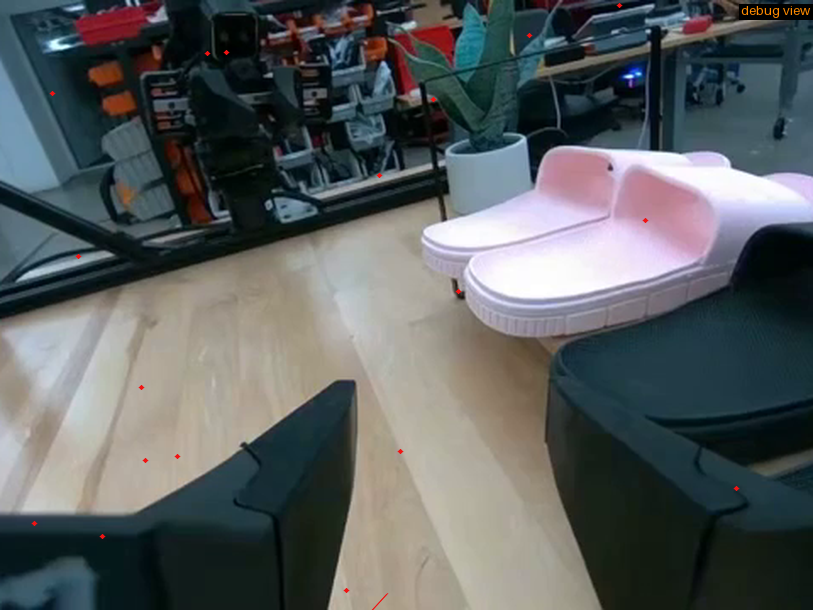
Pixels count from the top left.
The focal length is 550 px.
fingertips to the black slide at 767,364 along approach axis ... 0.105 meters
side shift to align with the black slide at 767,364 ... 0.141 meters right
